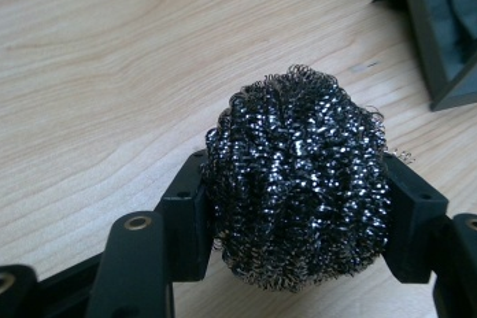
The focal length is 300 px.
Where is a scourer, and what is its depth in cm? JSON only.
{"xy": [294, 170], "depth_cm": 7.1}
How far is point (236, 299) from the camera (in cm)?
12.9
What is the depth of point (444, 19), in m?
0.16
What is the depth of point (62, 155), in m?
0.15
